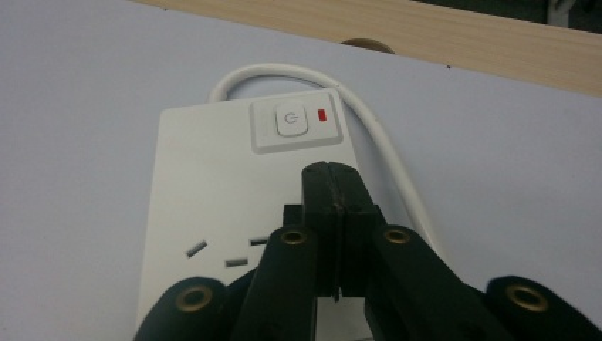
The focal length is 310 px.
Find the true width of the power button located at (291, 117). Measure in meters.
0.012 meters

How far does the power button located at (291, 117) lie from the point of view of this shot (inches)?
5.3 inches

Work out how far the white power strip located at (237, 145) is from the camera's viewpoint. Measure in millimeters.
132 millimeters

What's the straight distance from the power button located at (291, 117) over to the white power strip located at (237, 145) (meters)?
0.026 meters

